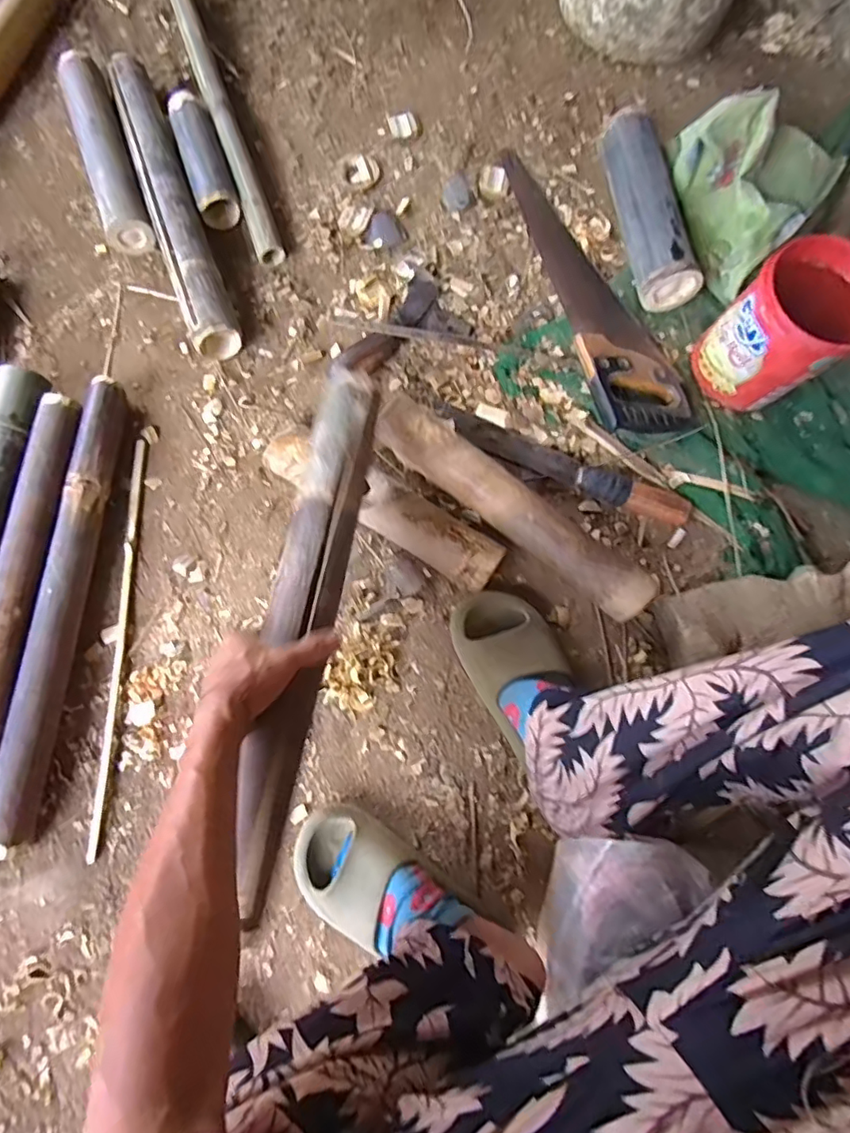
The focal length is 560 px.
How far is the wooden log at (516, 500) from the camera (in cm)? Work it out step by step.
Endpoints: (379, 408), (645, 607)
True span ≈ 40.9 cm
Span in pixels = √((645 - 379)² + (607 - 408)²) = 332 px
Distance from the camera = focal length · true span / span in pixels = 560 · 40.9 / 332 = 69.0 cm
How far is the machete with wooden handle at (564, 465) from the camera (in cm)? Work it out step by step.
Endpoints: (455, 428), (692, 518)
True span ≈ 32.7 cm
Span in pixels = √((692 - 455)² + (518 - 428)²) = 254 px
Distance from the camera = focal length · true span / span in pixels = 560 · 32.7 / 254 = 72.1 cm
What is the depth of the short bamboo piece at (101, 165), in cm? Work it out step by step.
Endpoints: (71, 49), (137, 256)
True span ≈ 32.2 cm
Span in pixels = √((137 - 71)² + (256 - 49)²) = 217 px
Distance from the camera = focal length · true span / span in pixels = 560 · 32.2 / 217 = 83.1 cm
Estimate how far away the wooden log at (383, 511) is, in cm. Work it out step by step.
Endpoints: (273, 439), (493, 573)
True span ≈ 32.4 cm
Span in pixels = √((493 - 273)² + (573 - 439)²) = 258 px
Distance from the camera = focal length · true span / span in pixels = 560 · 32.4 / 258 = 70.3 cm
